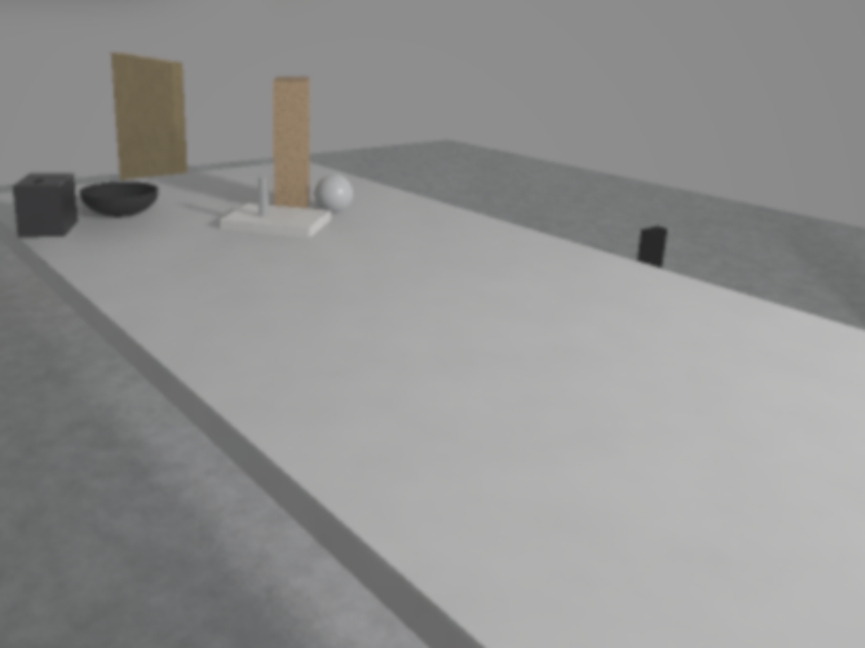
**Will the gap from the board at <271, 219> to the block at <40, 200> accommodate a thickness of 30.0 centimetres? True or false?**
False

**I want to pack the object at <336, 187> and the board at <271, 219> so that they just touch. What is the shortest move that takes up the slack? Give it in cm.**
1.7 centimetres

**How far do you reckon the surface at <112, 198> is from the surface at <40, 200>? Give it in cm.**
10.2 centimetres

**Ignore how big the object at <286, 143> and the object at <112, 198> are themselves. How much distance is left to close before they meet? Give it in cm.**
16.5 centimetres

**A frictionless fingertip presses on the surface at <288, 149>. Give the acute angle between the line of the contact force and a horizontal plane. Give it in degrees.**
0°

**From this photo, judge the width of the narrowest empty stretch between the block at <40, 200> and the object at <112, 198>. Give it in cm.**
1.1 centimetres

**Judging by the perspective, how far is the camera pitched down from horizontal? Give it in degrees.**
22°

